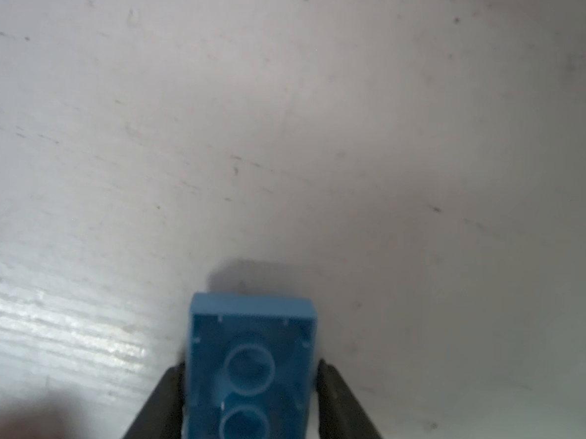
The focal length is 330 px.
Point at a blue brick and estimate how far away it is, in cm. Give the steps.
Position in the image: (249, 361)
Edge pixels: (185, 393), (309, 399)
Size in the image = sqrt((309 - 185)^2 + (399 - 393)^2) = 124 px
Real size: about 3.2 cm
Distance from the camera = focal length * real size / size in the image = 330 * 3.2 / 124 = 8.5 cm
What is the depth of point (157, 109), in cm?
8.5
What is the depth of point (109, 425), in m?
0.098
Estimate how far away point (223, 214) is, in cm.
9.1
